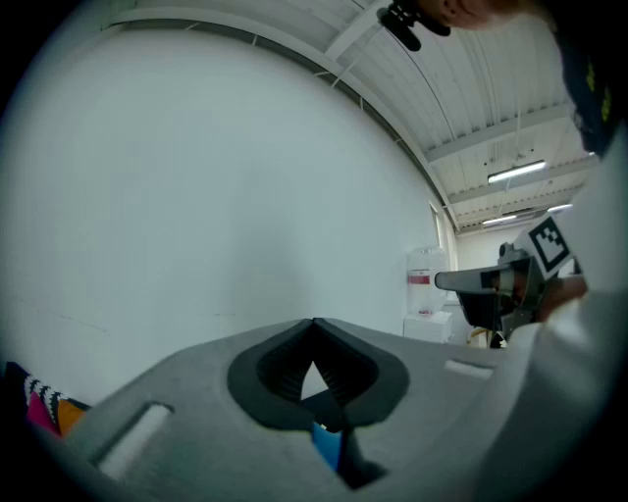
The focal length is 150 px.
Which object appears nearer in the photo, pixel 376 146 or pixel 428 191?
pixel 376 146

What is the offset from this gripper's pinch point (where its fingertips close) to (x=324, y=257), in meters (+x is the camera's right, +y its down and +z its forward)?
(0.026, -0.020, 0.444)

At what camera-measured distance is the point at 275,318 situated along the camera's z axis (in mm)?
415

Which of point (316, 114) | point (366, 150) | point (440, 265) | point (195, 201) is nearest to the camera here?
point (195, 201)

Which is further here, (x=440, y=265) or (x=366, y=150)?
(x=366, y=150)

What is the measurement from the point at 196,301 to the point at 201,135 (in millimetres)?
507

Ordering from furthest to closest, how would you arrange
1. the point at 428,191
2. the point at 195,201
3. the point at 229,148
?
1. the point at 428,191
2. the point at 229,148
3. the point at 195,201

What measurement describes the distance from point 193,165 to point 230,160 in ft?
0.37

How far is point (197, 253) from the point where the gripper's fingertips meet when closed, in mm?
376

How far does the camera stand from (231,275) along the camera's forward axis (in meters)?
0.36

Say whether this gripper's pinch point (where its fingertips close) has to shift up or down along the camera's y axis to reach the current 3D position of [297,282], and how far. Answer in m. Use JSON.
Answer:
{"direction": "down", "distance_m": 0.059}

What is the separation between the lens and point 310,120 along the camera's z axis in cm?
63.4

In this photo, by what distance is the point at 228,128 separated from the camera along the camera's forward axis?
15.42 inches

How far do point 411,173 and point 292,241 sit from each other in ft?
6.25

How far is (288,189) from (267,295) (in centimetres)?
36.5

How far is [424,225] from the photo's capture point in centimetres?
146.0

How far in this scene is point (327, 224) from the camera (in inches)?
23.07

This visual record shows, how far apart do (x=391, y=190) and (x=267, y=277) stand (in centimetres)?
107.5

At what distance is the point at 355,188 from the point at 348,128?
19.98 inches

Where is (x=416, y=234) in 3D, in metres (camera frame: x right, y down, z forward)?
(0.946, -0.129, 1.224)

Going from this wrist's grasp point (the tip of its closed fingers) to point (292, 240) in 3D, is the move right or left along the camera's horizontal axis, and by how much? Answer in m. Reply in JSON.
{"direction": "left", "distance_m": 0.082}

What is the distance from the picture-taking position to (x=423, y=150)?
1670mm

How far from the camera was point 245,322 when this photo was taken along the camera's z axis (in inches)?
14.37

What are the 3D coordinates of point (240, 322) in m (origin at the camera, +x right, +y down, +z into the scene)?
(-0.204, 0.203, 0.358)

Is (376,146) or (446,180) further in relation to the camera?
(446,180)

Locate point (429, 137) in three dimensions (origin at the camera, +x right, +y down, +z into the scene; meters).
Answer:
(1.550, -1.512, 1.427)

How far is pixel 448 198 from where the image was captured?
272.4cm
